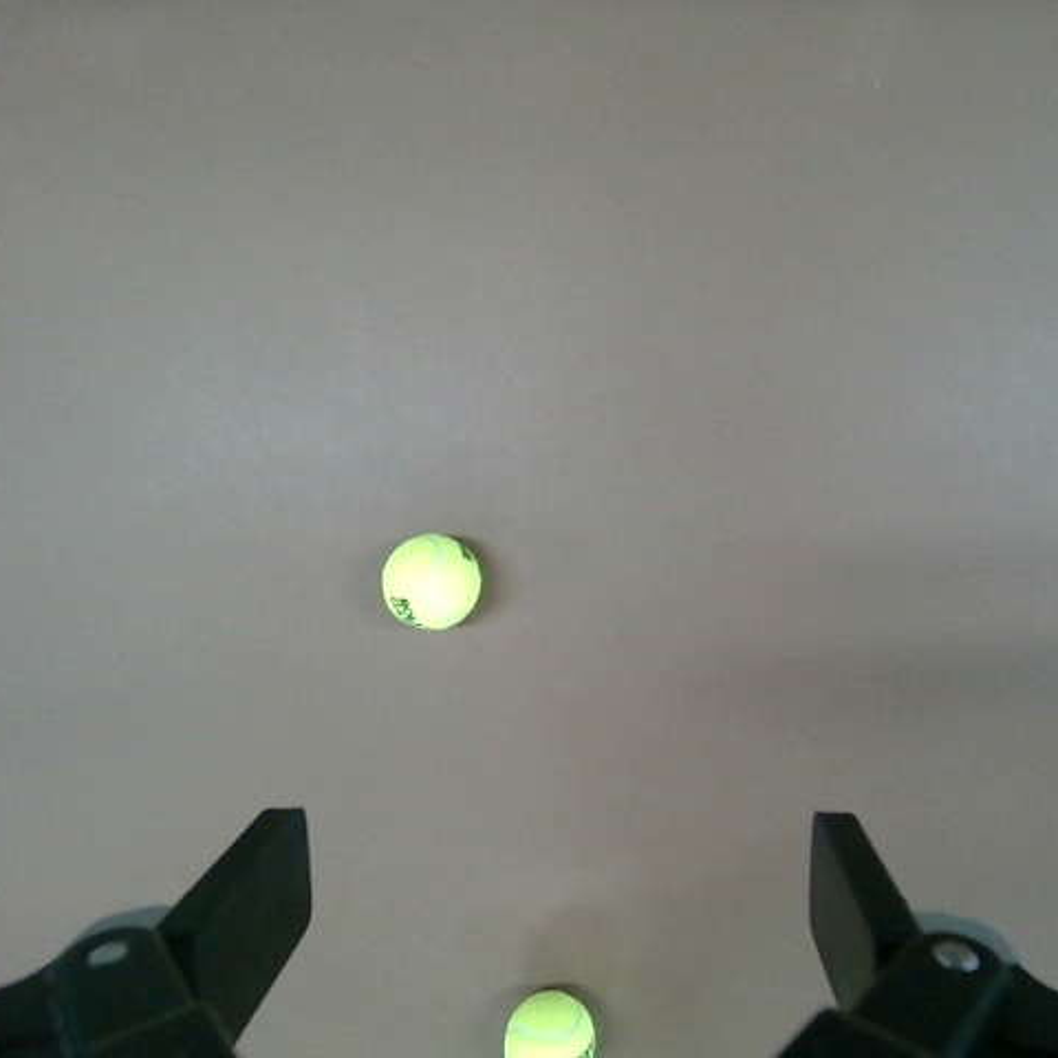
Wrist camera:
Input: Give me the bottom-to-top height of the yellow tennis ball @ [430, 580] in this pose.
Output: 5.6 cm
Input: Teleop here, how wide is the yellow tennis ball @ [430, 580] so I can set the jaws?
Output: 6.5 cm
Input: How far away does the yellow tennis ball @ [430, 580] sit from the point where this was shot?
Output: 58.5 cm
